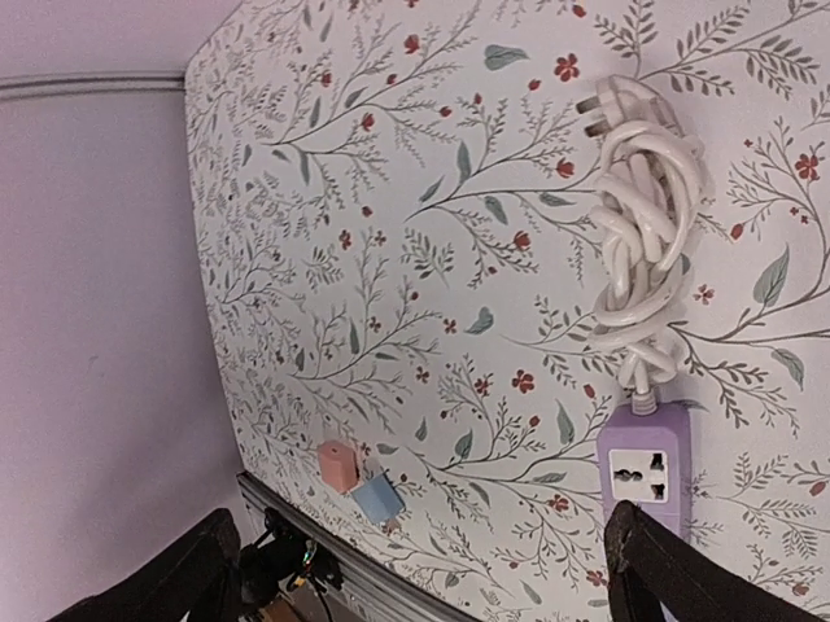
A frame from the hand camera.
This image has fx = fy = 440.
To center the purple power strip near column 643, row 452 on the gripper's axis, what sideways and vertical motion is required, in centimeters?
12.1 cm to the right, 7.0 cm down
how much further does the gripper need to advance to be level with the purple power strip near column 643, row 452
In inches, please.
roughly 3.7 in
